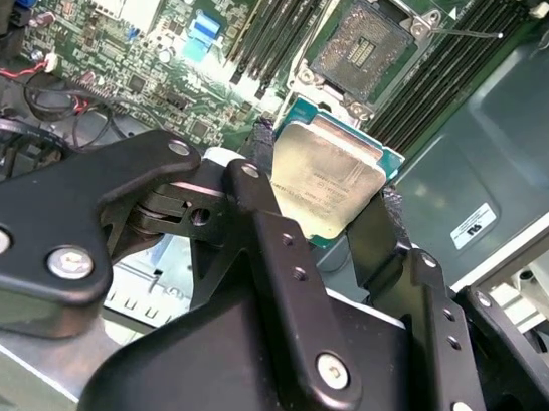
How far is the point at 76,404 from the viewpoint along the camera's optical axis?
56mm

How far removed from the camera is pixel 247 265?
0.088 meters

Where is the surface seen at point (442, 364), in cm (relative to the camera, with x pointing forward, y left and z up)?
(7.5, -3.3, -3.1)

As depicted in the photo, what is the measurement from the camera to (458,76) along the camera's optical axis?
29.0 centimetres

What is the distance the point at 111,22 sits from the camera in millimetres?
290

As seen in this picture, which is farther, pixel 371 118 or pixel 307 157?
pixel 371 118

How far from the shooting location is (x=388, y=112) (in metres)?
0.310

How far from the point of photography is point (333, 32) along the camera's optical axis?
0.280m

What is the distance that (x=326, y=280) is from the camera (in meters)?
0.369

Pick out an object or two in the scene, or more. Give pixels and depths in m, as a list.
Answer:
- thin locking lever (466, 33): 0.263 m

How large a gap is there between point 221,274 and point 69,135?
0.291 meters

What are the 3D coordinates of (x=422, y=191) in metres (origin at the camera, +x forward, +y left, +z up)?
(0.301, -0.113, 0.011)

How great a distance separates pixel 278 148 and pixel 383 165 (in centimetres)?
3.8

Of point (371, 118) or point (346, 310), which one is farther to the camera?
point (371, 118)

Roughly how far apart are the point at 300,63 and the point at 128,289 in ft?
0.740

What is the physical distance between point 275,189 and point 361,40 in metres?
0.184

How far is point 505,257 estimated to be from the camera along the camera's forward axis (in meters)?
0.199

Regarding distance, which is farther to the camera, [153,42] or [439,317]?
[153,42]
